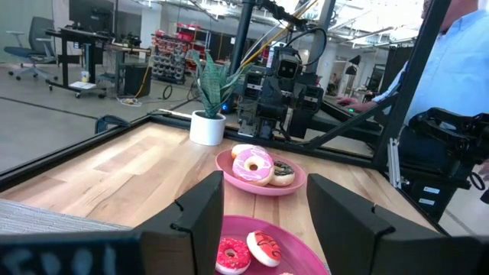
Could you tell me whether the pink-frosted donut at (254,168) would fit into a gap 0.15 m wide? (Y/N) Y
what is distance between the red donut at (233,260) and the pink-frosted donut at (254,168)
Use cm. ~21.5 cm
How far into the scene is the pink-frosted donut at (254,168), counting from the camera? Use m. ~0.471 m
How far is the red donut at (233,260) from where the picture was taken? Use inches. ~10.8 in
